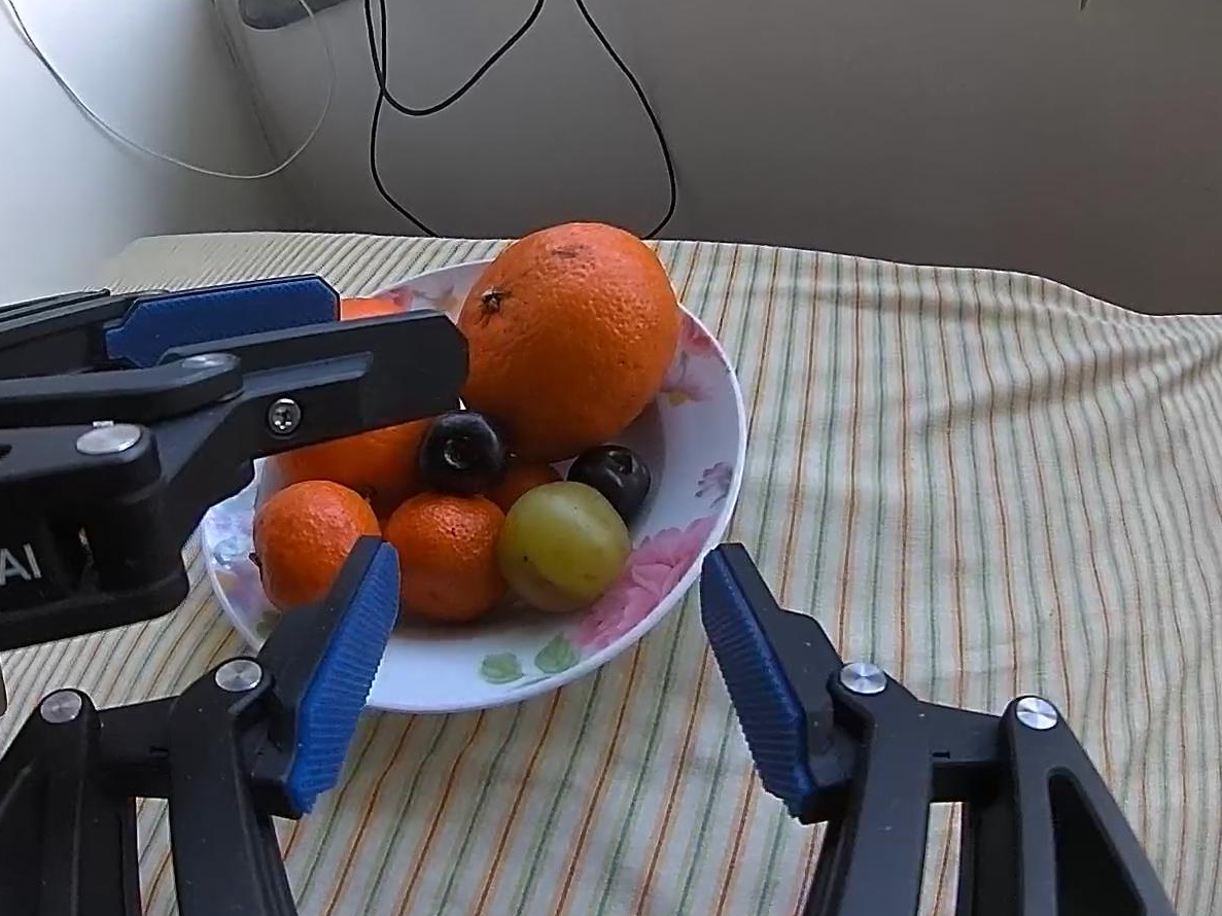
> For my lab report, what is the width of the green plum?
My estimate is 3.1 cm.
> What's the depth of the green plum in this frame?
Approximately 14.4 cm.
